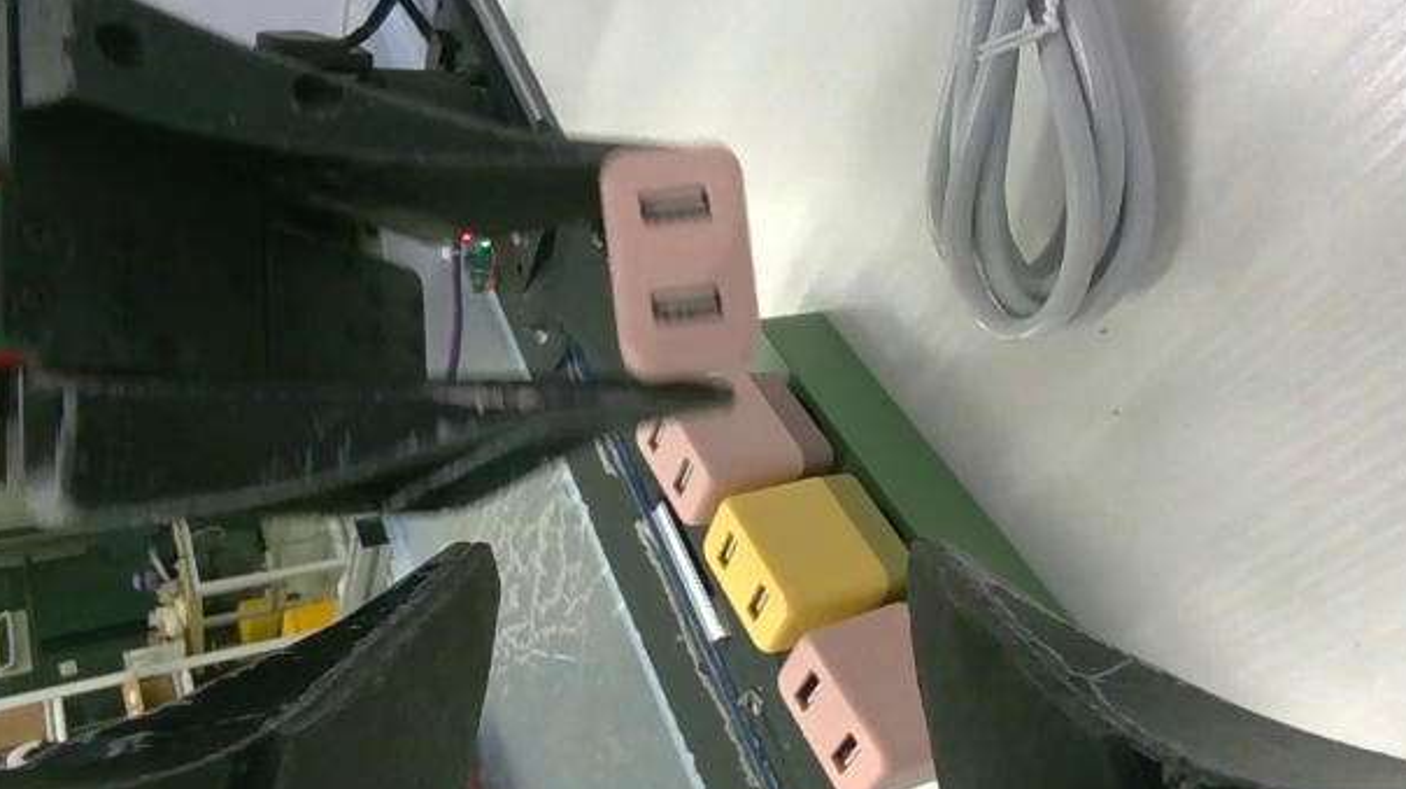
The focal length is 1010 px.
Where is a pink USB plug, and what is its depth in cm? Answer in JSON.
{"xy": [673, 192], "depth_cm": 17.9}
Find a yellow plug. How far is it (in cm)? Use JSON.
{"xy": [804, 548], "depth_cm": 26.6}
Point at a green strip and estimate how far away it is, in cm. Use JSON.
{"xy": [927, 506], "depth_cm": 28.9}
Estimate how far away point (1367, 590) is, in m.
0.207
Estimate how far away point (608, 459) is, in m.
0.495
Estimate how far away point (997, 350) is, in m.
0.283
